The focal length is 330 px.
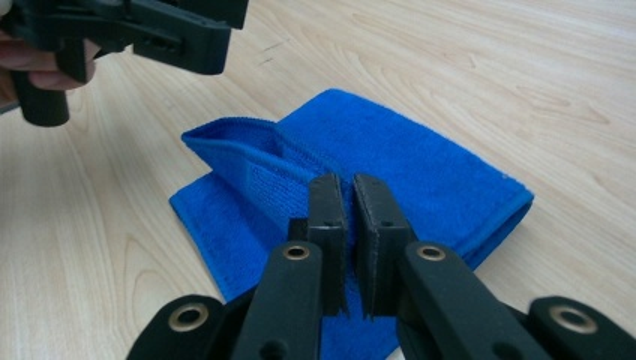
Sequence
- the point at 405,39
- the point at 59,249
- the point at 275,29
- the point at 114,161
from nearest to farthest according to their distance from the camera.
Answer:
the point at 59,249 → the point at 114,161 → the point at 405,39 → the point at 275,29

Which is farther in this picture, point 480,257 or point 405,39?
point 405,39

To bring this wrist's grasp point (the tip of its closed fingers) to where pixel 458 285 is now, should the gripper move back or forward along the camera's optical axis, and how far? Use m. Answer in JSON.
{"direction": "back", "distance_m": 0.053}

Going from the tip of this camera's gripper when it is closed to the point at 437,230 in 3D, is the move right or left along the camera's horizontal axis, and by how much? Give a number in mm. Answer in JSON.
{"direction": "right", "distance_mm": 44}

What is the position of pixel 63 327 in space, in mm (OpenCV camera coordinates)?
(-135, 79, 172)

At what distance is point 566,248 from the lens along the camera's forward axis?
6.37 inches

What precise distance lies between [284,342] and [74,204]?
24.8 centimetres

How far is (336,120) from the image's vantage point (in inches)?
8.28

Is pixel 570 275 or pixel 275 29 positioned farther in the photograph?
pixel 275 29

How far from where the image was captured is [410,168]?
0.584 ft

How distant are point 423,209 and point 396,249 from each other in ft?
0.304

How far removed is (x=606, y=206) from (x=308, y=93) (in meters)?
0.211

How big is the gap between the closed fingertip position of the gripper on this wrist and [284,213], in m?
0.026

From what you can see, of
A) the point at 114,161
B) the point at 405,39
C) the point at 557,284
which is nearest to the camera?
the point at 557,284

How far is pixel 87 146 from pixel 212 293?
19.2 cm

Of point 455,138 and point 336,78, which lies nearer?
point 455,138

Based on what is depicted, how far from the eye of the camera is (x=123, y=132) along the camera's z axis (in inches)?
10.93

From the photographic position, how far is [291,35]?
347 mm

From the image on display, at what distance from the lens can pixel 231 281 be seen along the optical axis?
6.46 inches

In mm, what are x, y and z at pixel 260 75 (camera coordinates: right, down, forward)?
(-53, -97, 305)

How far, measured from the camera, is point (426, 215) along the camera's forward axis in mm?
156

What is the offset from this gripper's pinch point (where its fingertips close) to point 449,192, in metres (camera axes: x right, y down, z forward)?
(0.057, 0.000, 0.050)

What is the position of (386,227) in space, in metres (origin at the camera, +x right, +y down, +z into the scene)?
(0.016, 0.011, 0.074)

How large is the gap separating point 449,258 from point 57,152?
0.324 meters

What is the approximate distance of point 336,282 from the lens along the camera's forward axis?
0.076 m

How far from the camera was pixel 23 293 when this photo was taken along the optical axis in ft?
0.620

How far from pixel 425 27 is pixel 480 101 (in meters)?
0.122
